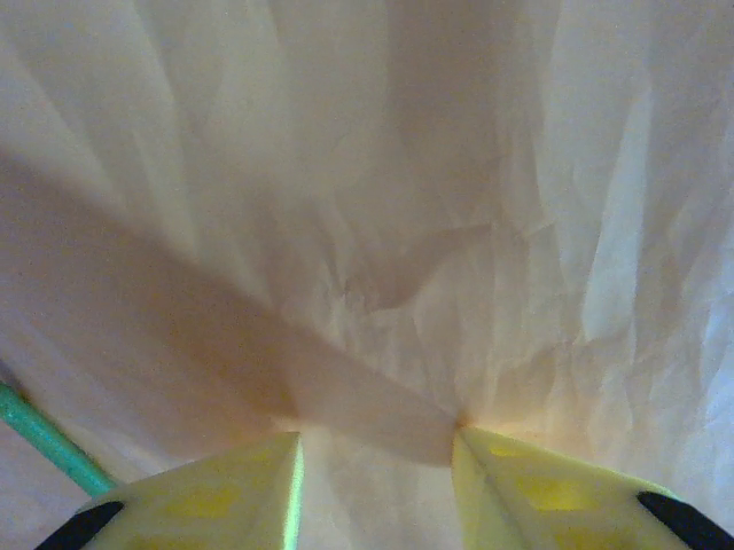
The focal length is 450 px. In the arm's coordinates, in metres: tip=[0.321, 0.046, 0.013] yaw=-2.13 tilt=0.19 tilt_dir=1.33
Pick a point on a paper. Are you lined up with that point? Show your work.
Paper: at (365, 226)
Where the gripper would land: (381, 438)
Gap right in the picture ~ -0.002 m
Gap up in the picture ~ 0.050 m
Picture right, in the arm's axes = (cos(yaw), sin(yaw)) = (cos(-2.13), sin(-2.13)) = (-0.531, -0.848)
Picture up, in the arm's axes = (-sin(yaw), cos(yaw)) = (0.848, -0.531)
Move = gap right * picture right + gap up * picture up = -0.002 * (-0.531, -0.848) + 0.050 * (0.848, -0.531) = (0.043, -0.025) m
Goal = tip + move = (0.321, 0.046) + (0.043, -0.025) = (0.364, 0.021) m
Length of the move = sqrt(0.043**2 + (-0.025)**2) = 0.050 m
Lined up (within 0.02 m)? 0.050 >= 0.02, so no
